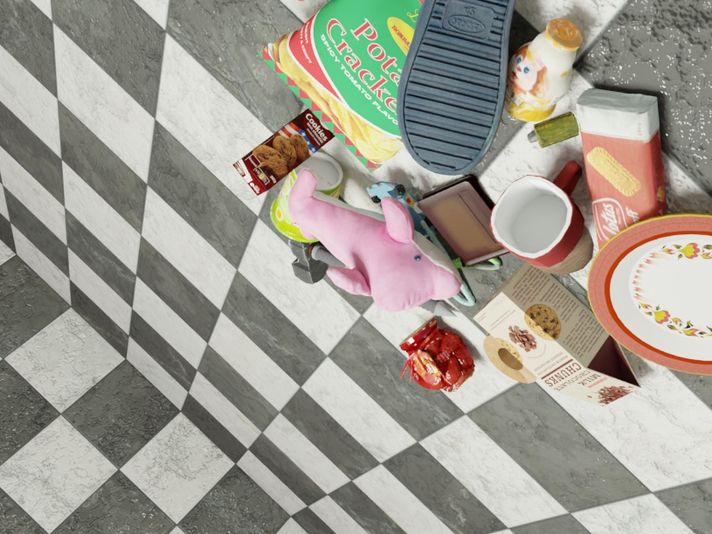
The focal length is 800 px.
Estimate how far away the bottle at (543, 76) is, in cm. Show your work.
Edges: (558, 18), (528, 122)
Physical size ≈ 10.4 cm
Apparent size = √((558 - 528)² + (122 - 18)²) = 108 px
Depth = focal length × physical size / apparent size = 800 × 10.4 / 108 = 77.0 cm
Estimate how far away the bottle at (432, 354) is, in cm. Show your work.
Edges: (411, 334), (460, 386)
Physical size ≈ 11.0 cm
Apparent size = √((460 - 411)² + (386 - 334)²) = 71 px
Depth = focal length × physical size / apparent size = 800 × 11.0 / 71 = 123.9 cm
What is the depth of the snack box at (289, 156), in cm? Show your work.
Edges: (246, 182), (321, 122)
Physical size ≈ 12.5 cm
Apparent size = √((321 - 246)² + (182 - 122)²) = 96 px
Depth = focal length × physical size / apparent size = 800 × 12.5 / 96 = 104.2 cm
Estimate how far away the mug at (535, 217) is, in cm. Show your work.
Edges: (570, 161), (569, 273)
Physical size ≈ 12.0 cm
Apparent size = √((570 - 569)² + (273 - 161)²) = 112 px
Depth = focal length × physical size / apparent size = 800 × 12.0 / 112 = 85.7 cm
